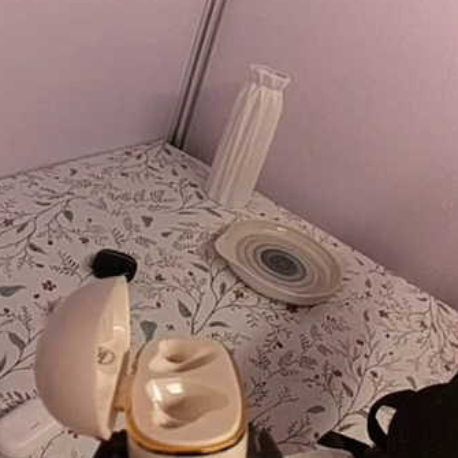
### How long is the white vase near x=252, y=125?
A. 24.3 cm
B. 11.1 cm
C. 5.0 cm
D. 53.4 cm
A

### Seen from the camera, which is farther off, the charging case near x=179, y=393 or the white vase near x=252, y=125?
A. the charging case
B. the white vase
B

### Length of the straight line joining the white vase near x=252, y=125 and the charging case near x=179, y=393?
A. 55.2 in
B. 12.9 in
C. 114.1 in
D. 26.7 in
D

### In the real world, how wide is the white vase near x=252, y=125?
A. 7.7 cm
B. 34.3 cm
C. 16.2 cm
A

